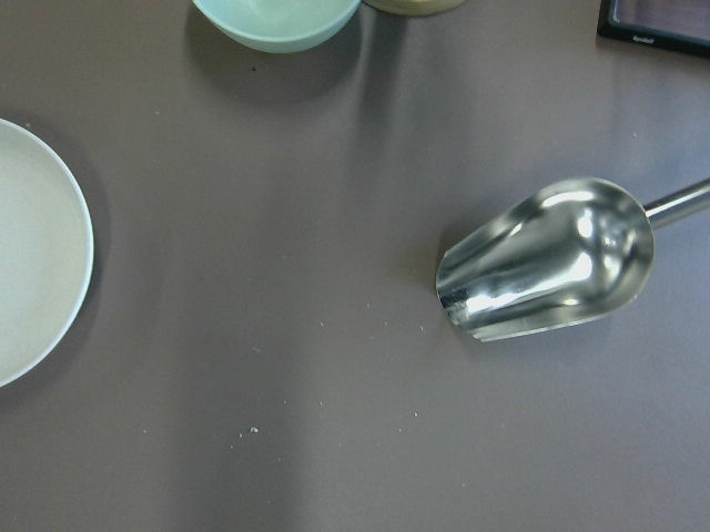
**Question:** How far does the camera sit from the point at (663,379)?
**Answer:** 15.4 in

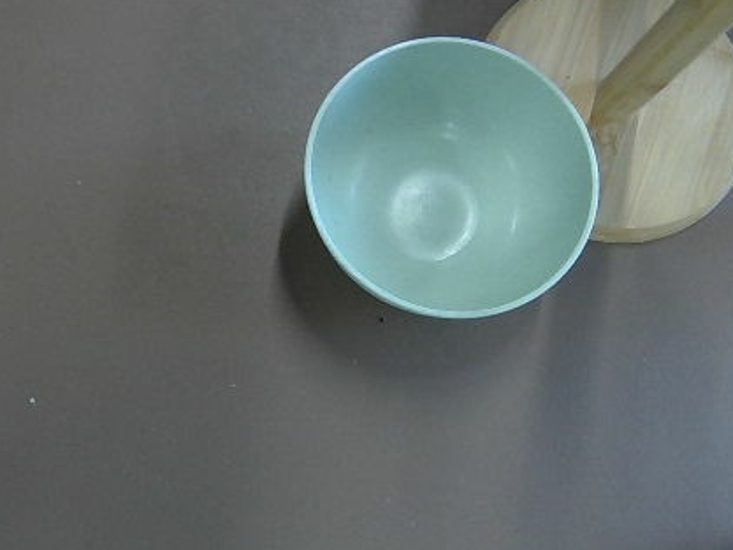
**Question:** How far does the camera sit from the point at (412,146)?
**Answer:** 16.6 in

